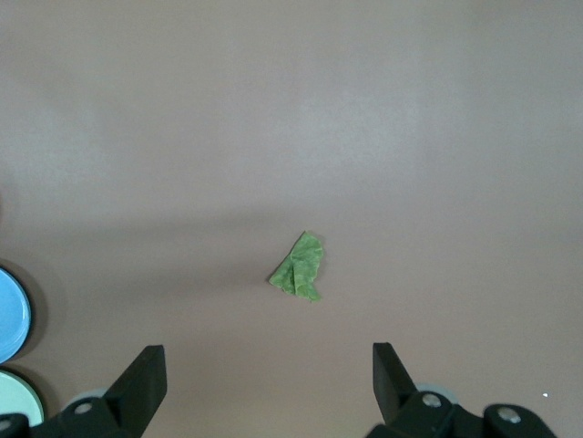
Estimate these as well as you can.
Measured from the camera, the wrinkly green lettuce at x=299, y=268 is 0.61 m away.
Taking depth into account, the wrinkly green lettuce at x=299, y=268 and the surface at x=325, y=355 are 0.17 m apart.
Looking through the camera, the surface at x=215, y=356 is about 0.64 m away.
